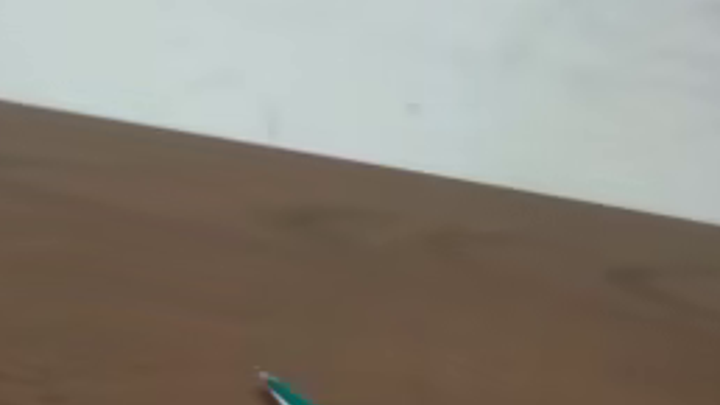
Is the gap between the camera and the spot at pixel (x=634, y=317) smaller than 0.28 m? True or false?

false

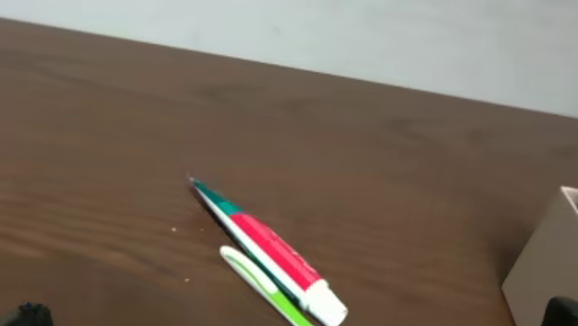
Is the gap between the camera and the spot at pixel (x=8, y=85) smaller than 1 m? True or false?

true

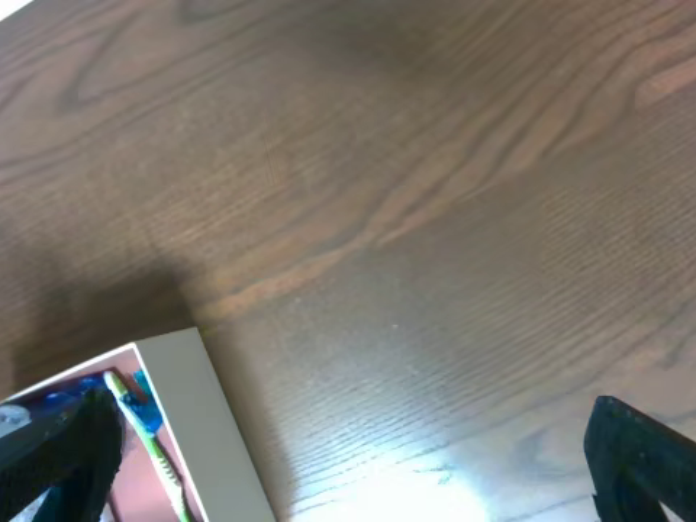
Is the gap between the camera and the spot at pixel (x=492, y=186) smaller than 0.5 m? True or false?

true

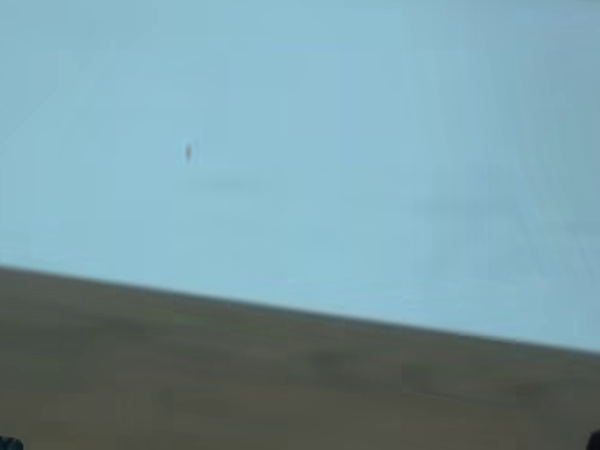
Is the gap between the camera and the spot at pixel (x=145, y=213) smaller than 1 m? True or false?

true

